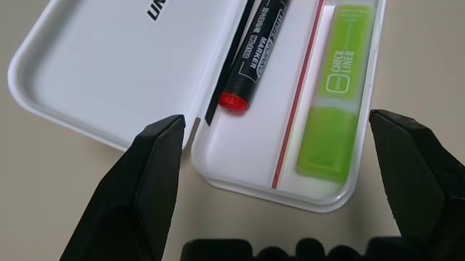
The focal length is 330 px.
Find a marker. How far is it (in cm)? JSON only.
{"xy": [250, 60], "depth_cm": 19.3}
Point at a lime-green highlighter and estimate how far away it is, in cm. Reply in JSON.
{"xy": [328, 142], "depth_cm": 16.4}
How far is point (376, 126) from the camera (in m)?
0.114
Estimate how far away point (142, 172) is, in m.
0.085
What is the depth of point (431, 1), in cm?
20.5
